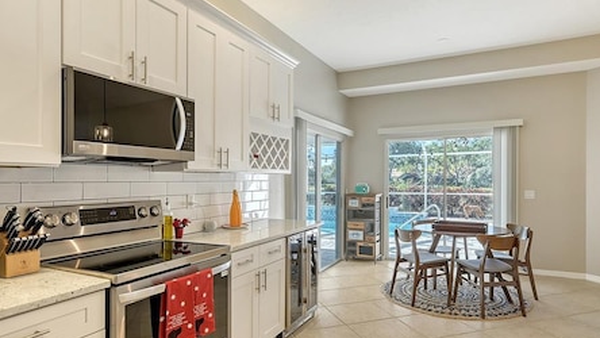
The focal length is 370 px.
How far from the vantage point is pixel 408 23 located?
165 inches

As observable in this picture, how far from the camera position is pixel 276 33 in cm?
433

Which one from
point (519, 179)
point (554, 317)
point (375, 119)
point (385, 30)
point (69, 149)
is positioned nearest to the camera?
point (69, 149)

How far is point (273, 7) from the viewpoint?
3.83m

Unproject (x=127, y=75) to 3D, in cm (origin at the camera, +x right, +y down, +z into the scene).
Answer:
(-94, -51, 207)

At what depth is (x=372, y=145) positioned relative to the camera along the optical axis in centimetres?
637

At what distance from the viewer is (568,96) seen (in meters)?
5.11

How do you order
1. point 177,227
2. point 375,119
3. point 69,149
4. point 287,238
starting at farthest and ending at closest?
1. point 375,119
2. point 287,238
3. point 177,227
4. point 69,149

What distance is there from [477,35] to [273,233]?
3553 mm

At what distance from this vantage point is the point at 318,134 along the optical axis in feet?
17.9

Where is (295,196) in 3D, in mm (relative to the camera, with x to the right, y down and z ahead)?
(-57, 337, 4485)

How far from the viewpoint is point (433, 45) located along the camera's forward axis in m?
4.88

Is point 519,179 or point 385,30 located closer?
point 385,30

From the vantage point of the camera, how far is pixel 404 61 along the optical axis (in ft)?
18.2

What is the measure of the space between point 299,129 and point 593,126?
3892 millimetres

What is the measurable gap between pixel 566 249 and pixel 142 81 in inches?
223

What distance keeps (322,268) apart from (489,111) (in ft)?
11.1

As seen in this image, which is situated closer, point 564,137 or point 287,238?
point 287,238

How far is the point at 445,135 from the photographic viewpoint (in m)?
5.85

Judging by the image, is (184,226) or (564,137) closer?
(184,226)

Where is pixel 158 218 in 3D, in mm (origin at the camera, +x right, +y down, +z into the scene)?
(-957, 337, 2536)

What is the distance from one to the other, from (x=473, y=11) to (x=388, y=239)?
3.67 metres

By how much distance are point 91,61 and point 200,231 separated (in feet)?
5.03
